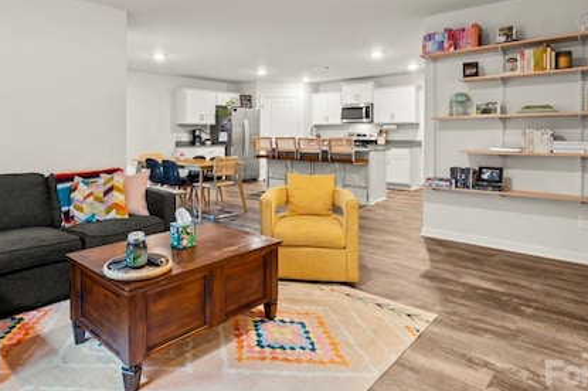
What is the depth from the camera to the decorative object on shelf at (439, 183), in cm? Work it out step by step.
Edges: (424, 183), (453, 183)
Actual span parallel to the image plane ~ 31.5 cm
Span in pixels = 453 - 424 = 29 px
Focal length ~ 400 px
Distance = focal length * actual span / span in pixels = 400 * 31.5 / 29 = 434.5 cm
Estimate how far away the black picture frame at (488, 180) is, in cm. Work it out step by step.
Edges: (474, 178), (503, 178)
Actual span parallel to the image plane ~ 30.4 cm
Span in pixels = 503 - 474 = 29 px
Distance = focal length * actual span / span in pixels = 400 * 30.4 / 29 = 419.3 cm
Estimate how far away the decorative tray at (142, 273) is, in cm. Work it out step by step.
Edges: (101, 270), (173, 264)
Actual span parallel to the image plane ~ 35.6 cm
Span in pixels = sqrt((173 - 101)**2 + (270 - 264)**2) = 72 px
Distance = focal length * actual span / span in pixels = 400 * 35.6 / 72 = 197.8 cm
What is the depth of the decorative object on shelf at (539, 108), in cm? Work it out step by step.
Edges: (518, 111), (556, 111)
Actual span parallel to the image plane ~ 37.2 cm
Span in pixels = 556 - 518 = 38 px
Distance = focal length * actual span / span in pixels = 400 * 37.2 / 38 = 391.6 cm
